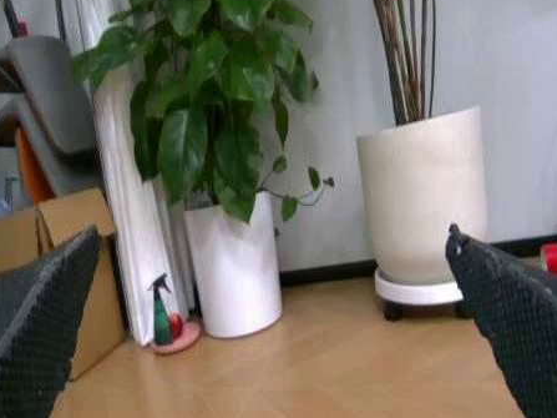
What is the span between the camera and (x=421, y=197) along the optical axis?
132.9 centimetres

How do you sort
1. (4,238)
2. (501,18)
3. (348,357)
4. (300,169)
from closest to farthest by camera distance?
(348,357), (4,238), (501,18), (300,169)

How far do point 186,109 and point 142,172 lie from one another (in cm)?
34.6

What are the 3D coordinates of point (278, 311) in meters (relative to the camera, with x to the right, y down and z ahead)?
(-0.004, 0.320, 1.682)

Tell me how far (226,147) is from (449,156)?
727 millimetres

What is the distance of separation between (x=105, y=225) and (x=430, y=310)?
130.7cm

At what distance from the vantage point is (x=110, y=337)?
1.695 m

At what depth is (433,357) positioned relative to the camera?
119.7cm

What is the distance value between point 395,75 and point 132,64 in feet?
3.333

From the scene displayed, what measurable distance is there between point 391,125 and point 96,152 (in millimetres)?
1426

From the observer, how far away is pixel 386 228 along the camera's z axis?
140.9 cm

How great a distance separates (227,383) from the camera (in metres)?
1.280

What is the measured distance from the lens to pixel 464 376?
3.568 ft

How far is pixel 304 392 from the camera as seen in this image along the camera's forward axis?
45.72 inches

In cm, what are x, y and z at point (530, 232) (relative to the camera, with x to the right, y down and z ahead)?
(99.4, 7.4, 172.4)

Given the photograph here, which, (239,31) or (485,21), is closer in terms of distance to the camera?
(239,31)

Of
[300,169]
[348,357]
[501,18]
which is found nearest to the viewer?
[348,357]

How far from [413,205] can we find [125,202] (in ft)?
3.658

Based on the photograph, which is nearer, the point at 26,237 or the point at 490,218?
the point at 26,237

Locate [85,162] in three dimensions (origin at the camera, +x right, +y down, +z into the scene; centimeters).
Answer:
(-97.4, -17.6, 193.6)

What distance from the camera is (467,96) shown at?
5.712ft

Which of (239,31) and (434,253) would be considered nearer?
(434,253)

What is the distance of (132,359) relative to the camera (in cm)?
157.7
